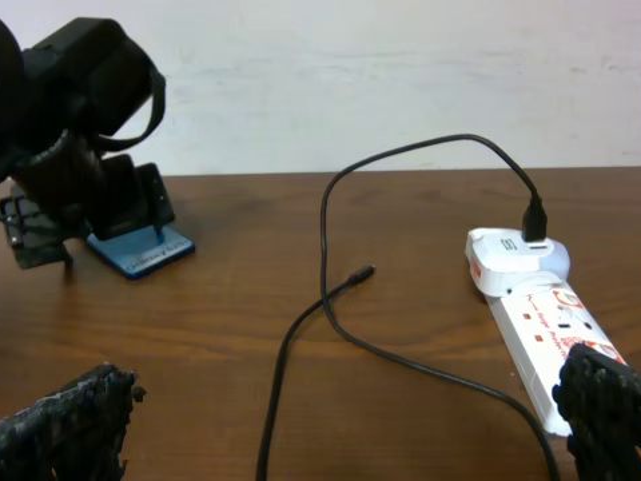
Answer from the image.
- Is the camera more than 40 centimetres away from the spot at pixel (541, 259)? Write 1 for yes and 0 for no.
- 0
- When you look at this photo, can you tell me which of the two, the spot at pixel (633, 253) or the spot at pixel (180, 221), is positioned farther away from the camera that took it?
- My answer is the spot at pixel (180, 221).
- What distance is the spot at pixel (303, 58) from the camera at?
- Approximately 53.5 centimetres.
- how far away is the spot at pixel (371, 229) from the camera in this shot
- Roughly 47.3 centimetres.
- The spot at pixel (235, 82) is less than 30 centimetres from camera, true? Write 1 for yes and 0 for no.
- 0
